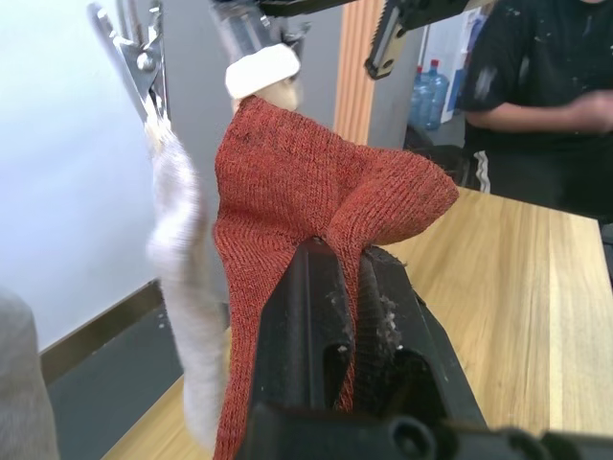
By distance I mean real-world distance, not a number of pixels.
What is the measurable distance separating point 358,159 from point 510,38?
101.2 centimetres

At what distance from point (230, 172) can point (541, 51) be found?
103.8 centimetres

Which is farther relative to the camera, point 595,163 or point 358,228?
point 595,163

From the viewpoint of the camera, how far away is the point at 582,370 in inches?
10.78

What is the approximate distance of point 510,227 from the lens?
16.91 inches

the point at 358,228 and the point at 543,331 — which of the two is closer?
the point at 358,228

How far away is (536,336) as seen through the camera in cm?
30.3

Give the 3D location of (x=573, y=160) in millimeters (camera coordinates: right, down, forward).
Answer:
(648, -168, 901)

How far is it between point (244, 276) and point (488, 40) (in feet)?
3.394

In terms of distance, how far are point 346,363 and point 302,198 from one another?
49mm

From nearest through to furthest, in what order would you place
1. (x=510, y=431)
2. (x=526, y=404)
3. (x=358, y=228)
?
(x=510, y=431)
(x=358, y=228)
(x=526, y=404)

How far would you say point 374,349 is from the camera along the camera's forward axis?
0.066 meters

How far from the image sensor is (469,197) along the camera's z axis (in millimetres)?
508

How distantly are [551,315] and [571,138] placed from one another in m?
0.778

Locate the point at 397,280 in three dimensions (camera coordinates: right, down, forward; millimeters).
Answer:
(18, 10, 76)

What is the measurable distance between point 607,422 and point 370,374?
10.81 inches

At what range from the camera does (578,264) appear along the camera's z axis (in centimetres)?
36.6

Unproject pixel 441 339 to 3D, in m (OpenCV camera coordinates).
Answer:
(0.024, 0.020, 0.067)

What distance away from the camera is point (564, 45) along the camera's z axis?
0.852m

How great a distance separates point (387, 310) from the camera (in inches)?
2.67

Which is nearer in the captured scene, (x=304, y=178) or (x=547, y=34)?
(x=304, y=178)

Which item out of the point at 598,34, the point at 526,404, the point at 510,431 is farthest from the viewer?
the point at 598,34

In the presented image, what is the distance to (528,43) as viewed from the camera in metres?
0.881
